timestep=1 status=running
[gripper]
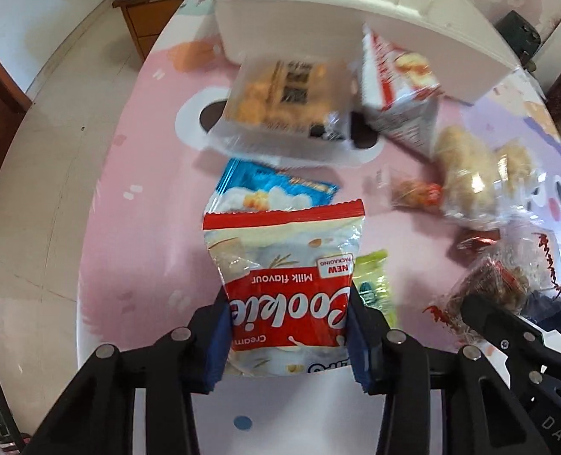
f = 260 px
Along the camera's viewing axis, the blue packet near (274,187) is 16 cm out.
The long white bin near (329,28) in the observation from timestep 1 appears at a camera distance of 16 cm.
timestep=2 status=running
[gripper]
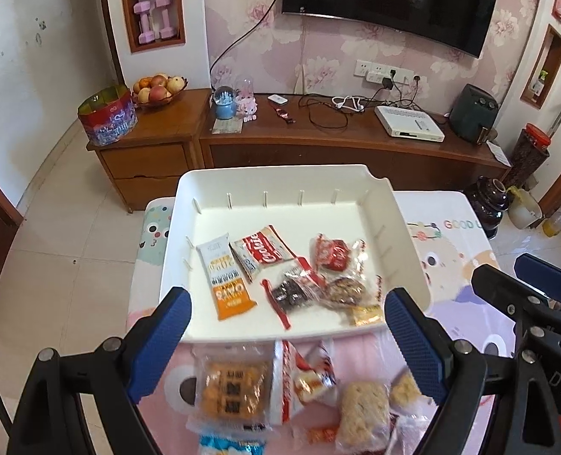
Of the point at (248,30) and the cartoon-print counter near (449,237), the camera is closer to the cartoon-print counter near (449,237).
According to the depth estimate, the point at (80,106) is 75 cm from the camera.
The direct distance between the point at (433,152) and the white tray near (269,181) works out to 105 cm.
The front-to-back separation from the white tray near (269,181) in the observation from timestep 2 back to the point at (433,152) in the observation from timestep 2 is 68 cm.
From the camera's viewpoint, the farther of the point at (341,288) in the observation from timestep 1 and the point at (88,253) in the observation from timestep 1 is the point at (88,253) in the observation from timestep 1.
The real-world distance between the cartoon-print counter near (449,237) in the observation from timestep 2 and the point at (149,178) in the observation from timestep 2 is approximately 111 cm.
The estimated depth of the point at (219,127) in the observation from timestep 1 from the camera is 16 cm.
